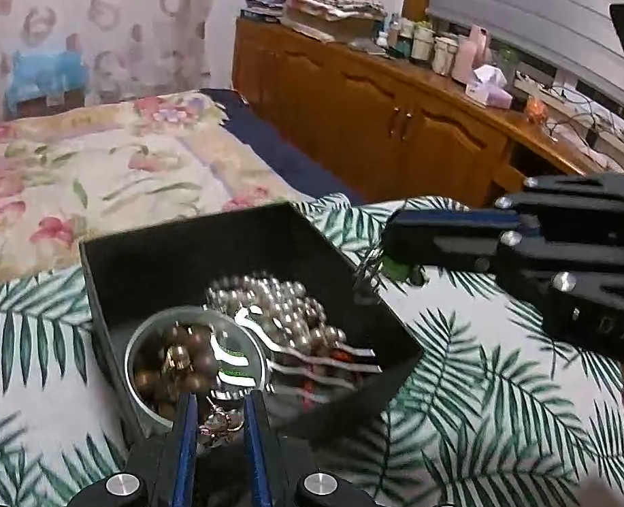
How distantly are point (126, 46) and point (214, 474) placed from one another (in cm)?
203.2

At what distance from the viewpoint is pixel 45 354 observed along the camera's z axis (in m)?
0.19

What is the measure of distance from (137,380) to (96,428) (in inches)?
1.29

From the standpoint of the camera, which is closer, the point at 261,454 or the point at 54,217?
the point at 261,454

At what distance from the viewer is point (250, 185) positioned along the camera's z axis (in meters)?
0.96

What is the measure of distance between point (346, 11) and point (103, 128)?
1052 mm

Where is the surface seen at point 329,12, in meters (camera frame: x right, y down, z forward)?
(0.118, -0.964, 1.489)

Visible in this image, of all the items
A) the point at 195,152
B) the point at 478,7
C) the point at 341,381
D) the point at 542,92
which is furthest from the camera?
the point at 478,7

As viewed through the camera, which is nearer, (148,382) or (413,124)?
(148,382)

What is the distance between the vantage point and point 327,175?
1087 millimetres

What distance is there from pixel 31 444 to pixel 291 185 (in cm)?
89.2

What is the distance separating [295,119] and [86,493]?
1.92 metres

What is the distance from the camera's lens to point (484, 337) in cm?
29.1

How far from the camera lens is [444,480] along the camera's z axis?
19.6 centimetres

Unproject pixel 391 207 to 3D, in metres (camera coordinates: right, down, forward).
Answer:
(0.078, -0.045, 0.402)

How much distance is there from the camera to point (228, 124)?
1.23 metres

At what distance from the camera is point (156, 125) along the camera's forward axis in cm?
115.1

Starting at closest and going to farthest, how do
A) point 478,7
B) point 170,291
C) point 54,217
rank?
point 170,291
point 54,217
point 478,7

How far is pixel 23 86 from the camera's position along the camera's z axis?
1.41 m

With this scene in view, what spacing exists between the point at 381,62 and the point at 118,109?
943 millimetres

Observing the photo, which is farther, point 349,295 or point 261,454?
point 349,295

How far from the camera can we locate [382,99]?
1.46 meters

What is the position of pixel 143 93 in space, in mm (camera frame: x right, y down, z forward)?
(-786, -813, 1847)
